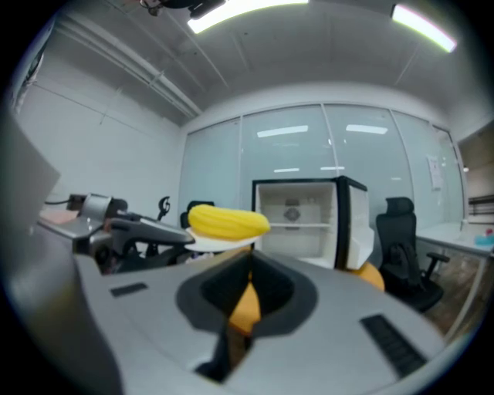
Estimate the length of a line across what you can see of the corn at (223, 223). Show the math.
True span ≈ 14.4 cm
Edge pixels: (188, 218), (268, 230)
Span in pixels = sqrt((268 - 188)^2 + (230 - 218)^2) = 81 px
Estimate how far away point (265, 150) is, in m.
1.246
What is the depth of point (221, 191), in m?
1.390
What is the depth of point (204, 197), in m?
1.480
